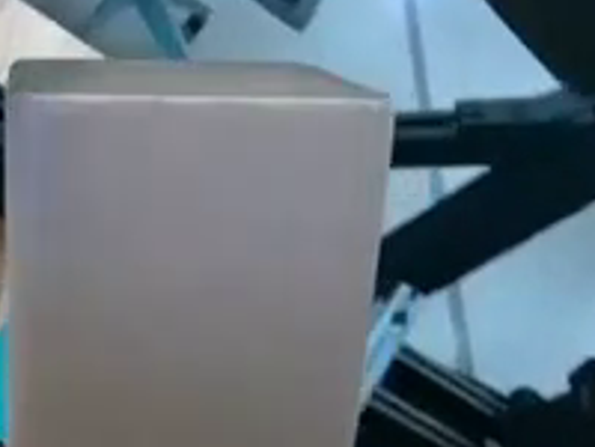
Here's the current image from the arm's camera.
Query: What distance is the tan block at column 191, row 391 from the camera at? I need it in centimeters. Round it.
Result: 8 cm
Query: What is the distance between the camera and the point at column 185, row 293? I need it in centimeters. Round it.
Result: 8 cm
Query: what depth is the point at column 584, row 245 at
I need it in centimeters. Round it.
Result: 388 cm
